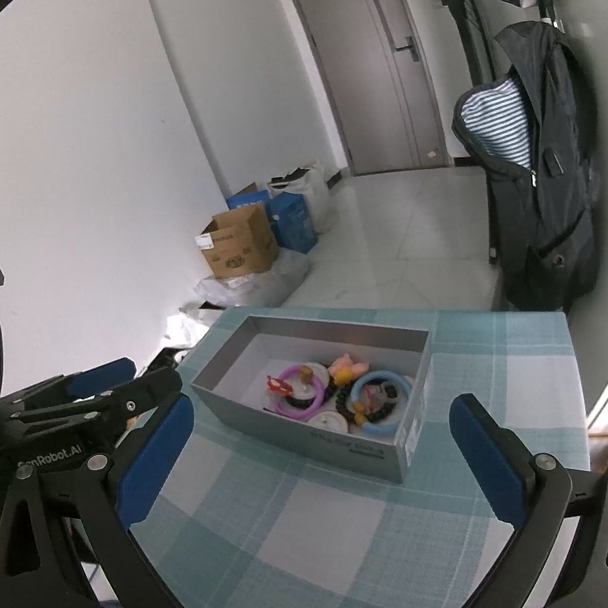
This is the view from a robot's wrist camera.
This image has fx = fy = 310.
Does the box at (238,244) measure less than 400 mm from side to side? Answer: Yes
